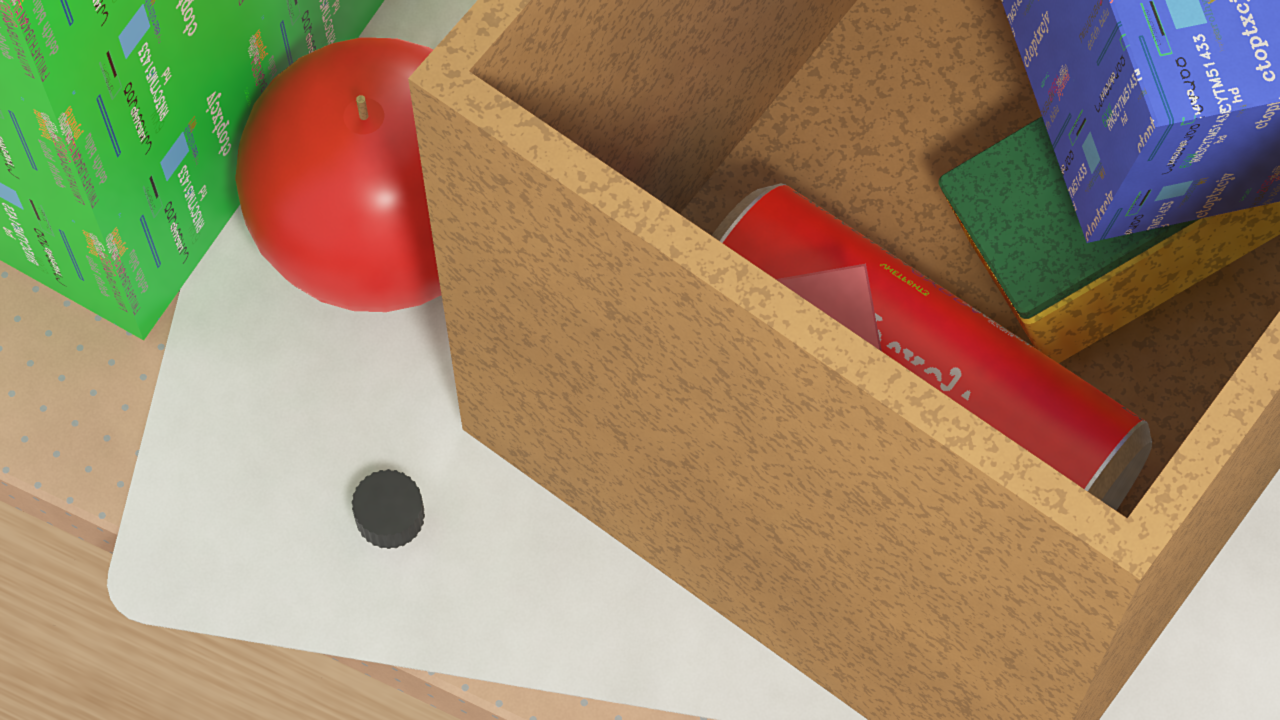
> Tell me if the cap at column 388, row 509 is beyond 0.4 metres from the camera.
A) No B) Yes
B
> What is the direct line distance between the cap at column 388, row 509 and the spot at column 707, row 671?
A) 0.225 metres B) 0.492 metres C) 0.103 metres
C
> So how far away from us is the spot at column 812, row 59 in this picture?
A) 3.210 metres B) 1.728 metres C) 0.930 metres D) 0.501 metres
C
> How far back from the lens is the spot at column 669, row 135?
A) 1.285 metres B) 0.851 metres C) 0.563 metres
B
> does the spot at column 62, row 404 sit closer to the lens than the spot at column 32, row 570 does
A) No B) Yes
B
